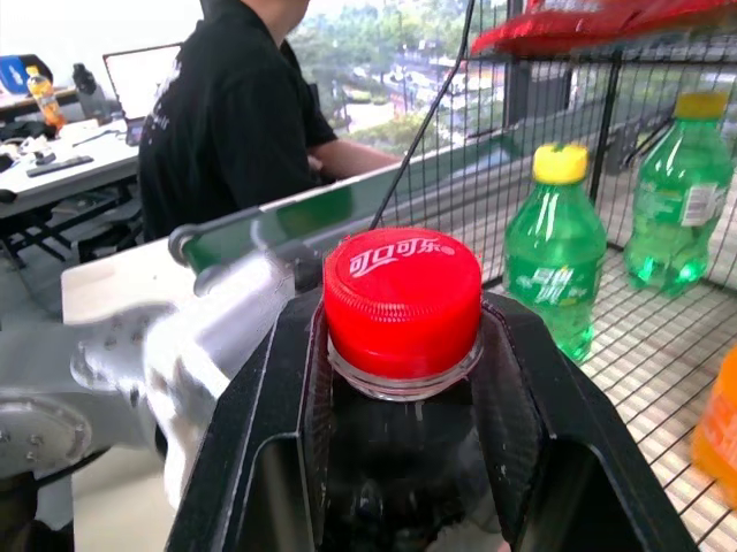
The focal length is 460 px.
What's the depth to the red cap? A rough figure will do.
Maybe 7 centimeters.
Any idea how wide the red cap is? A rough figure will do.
It measures about 3 centimeters.
